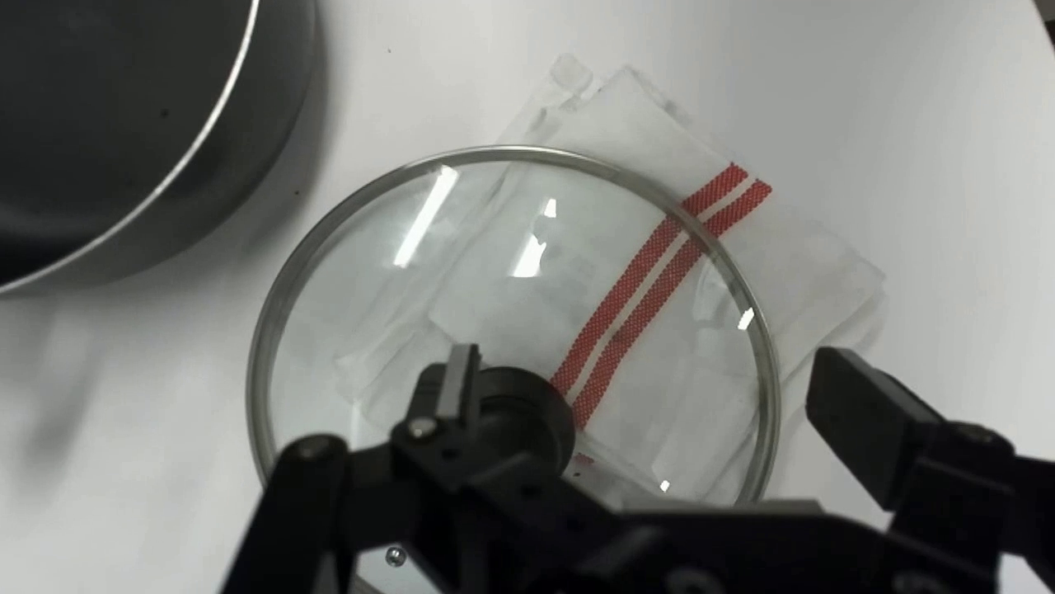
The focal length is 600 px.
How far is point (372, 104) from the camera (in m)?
0.291
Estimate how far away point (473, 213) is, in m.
0.280
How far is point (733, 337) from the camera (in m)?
0.276
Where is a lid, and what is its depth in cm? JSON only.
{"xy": [514, 250], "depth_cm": 26.2}
